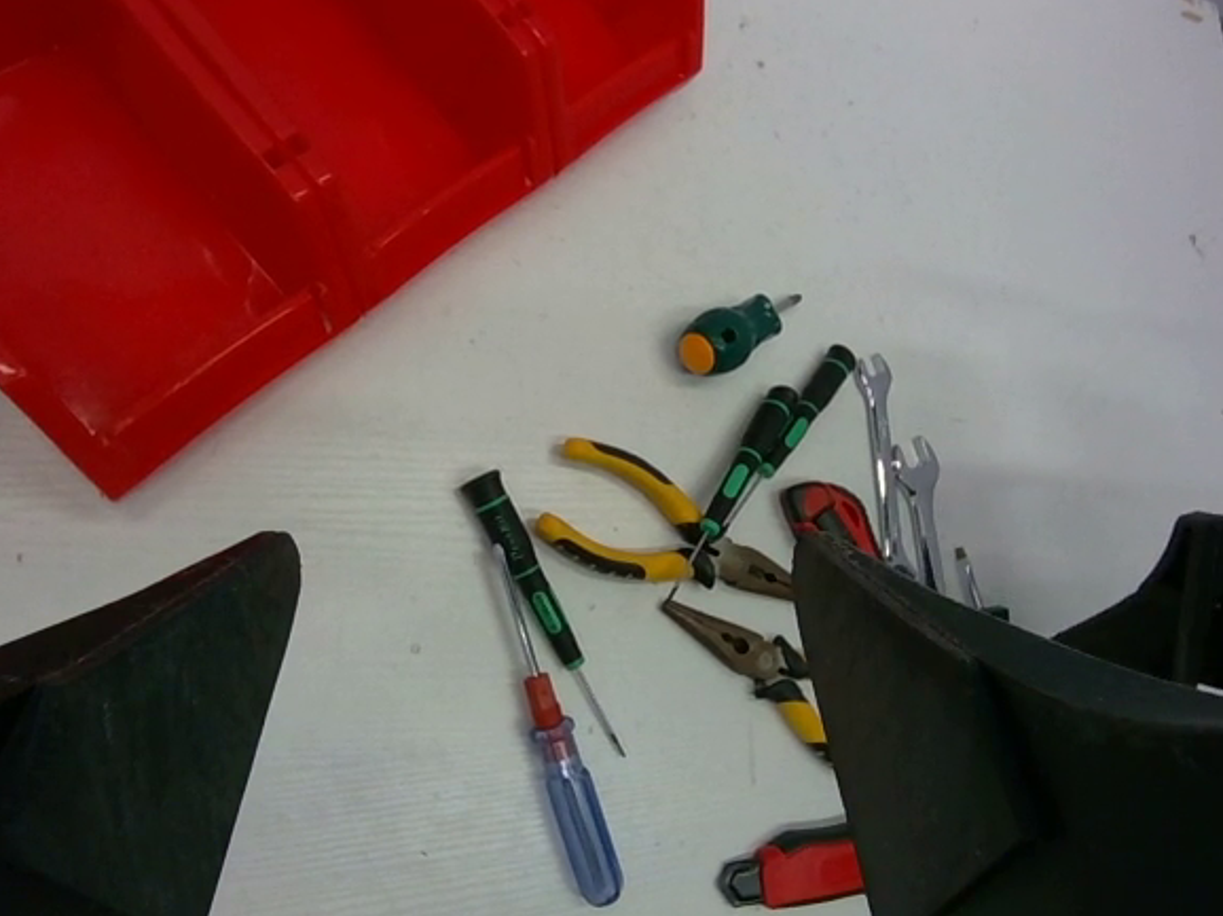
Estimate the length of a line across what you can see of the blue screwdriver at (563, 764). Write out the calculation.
Real size ≈ 16.0 cm
Opposite edges: (495, 549), (607, 904)
Size in pixels = √((607 − 495)² + (904 − 549)²) = 372 px
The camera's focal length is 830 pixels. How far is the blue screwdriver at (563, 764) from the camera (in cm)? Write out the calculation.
Distance = focal length × real size ÷ size in pixels = 830 × 16.0 ÷ 372 = 35.7 cm
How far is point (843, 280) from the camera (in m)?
0.496
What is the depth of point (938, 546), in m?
0.485
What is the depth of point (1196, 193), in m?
0.679
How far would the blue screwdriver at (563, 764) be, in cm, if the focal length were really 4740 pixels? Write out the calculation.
Distance = focal length × real size ÷ size in pixels = 4740 × 16.0 ÷ 372 = 203.9 cm
